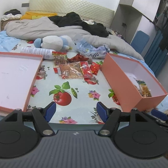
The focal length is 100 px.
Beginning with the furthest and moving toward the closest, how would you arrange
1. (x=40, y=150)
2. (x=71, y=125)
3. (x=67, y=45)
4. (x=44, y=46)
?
(x=67, y=45) → (x=44, y=46) → (x=71, y=125) → (x=40, y=150)

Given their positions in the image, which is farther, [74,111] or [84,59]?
[84,59]

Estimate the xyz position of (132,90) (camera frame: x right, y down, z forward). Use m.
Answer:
(0.192, 0.029, 0.350)

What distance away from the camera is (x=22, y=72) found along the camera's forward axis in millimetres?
383

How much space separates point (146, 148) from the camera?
3.9 centimetres

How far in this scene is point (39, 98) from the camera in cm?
32.1

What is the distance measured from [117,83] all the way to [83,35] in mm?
566

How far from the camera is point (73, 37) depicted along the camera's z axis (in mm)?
648

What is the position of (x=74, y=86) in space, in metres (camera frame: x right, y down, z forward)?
(-0.040, 0.009, 0.424)

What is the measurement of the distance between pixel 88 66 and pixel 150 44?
2.401 m

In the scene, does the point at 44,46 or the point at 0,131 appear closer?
the point at 0,131

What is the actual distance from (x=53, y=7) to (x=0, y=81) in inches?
72.50

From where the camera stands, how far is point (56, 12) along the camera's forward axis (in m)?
1.463

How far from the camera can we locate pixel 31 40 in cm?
64.1

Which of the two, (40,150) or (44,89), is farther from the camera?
(44,89)

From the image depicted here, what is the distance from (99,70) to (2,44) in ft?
2.474

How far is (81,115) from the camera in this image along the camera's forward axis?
1.069 feet

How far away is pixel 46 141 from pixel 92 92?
1.254 ft

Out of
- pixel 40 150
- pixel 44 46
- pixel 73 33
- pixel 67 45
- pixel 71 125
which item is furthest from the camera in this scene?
pixel 73 33

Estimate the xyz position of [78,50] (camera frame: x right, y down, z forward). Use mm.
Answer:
(-34, -233, 638)

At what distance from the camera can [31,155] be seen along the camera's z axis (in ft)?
0.115

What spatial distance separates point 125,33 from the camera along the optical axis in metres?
1.939

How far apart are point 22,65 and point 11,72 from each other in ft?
0.243
